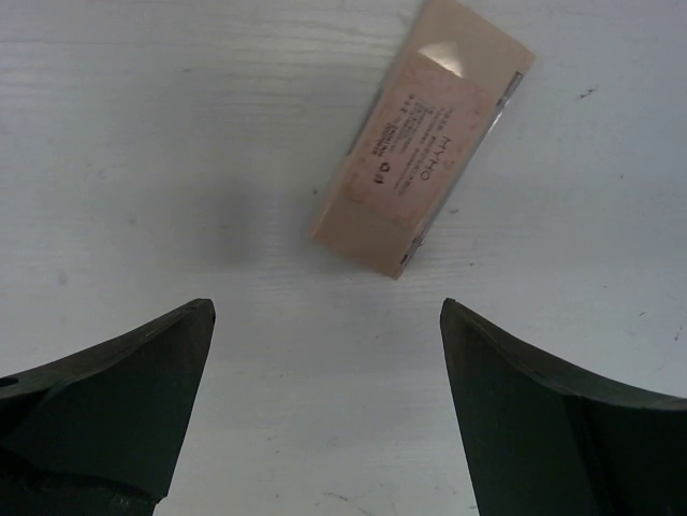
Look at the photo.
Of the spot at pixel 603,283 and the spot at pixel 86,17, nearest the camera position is the spot at pixel 86,17.
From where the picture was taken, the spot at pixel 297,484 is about 0.244 m away.
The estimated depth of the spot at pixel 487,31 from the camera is 0.152 m.
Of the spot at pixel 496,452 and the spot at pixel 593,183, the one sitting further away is the spot at pixel 593,183.
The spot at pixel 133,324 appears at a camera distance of 0.203 m.
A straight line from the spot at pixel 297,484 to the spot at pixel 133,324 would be 0.131 m long.
